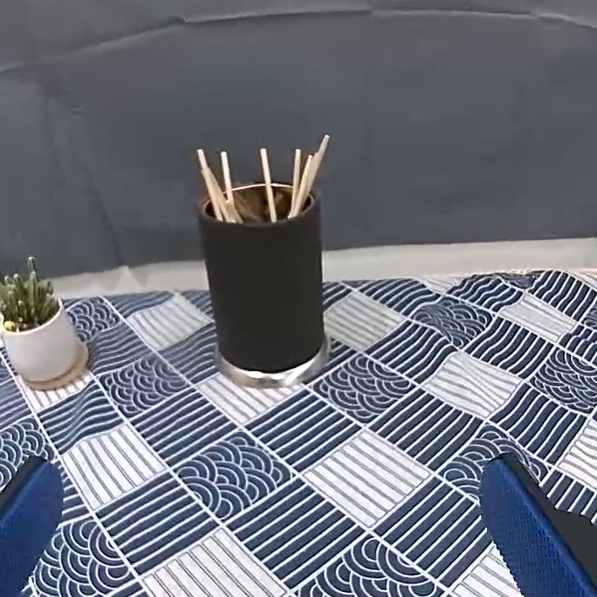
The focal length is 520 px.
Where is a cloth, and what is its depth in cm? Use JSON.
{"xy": [351, 472], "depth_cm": 39.3}
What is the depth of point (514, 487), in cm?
9.7
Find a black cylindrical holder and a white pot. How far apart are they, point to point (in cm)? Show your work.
Black cylindrical holder: at (264, 294), depth ≈ 43.9 cm
White pot: at (36, 337), depth ≈ 47.3 cm
Gap across the image ≈ 22.4 cm
Depth gap = 47.3 - 43.9 = 3.4 cm
Total distance = sqrt(gap across the image^2 + depth gap^2) = sqrt(22.4^2 + 3.4^2) = 22.7 cm
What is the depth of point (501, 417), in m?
0.414
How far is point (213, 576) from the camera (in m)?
0.326
